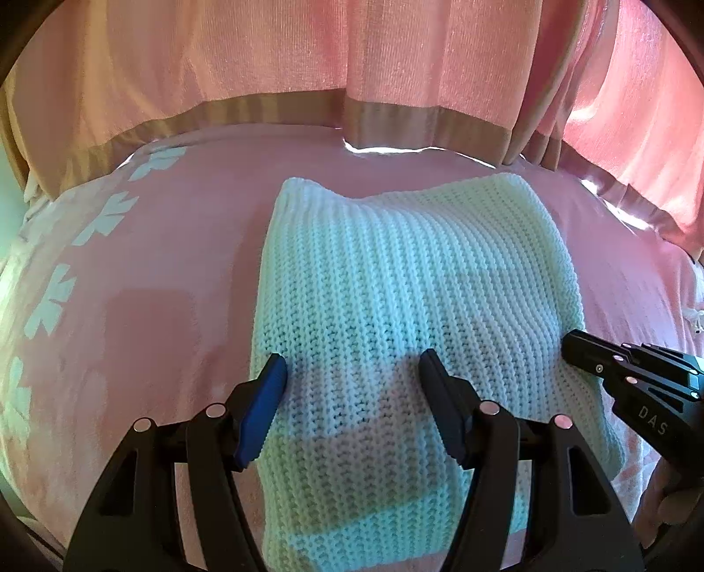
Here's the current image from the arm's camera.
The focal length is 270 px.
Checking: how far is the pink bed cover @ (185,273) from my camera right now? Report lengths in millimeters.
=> Estimated at 222 millimeters.
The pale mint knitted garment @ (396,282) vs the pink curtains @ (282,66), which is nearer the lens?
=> Pretty sure it's the pale mint knitted garment.
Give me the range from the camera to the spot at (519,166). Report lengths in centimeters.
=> The depth is 38 centimeters.
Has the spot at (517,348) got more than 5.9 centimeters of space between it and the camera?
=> Yes.
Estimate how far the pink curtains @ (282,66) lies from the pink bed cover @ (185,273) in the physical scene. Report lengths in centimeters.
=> Looks like 33 centimeters.
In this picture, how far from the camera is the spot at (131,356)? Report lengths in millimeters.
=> Its depth is about 170 millimeters.
